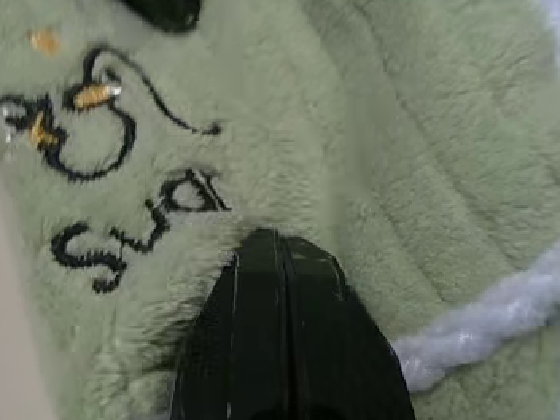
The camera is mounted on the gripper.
Question: Estimate the camera's range to the surface at (427, 209).
A: 18 cm
B: 11 cm
Answer: B

Question: Determine the distance from the surface at (427, 209) to the surface at (175, 280).
A: 5 cm
B: 2 cm
Answer: A

Question: What distance is the surface at (145, 220) from the camera at?
A: 111 cm
B: 11 cm
C: 51 cm
D: 24 cm
Answer: B

Question: what is distance of the surface at (524, 66) to the camera
A: 6 cm
B: 11 cm
Answer: B

Question: Please report the distance between the lens and the surface at (304, 369).
A: 16 cm
B: 11 cm
C: 5 cm
D: 8 cm
Answer: D

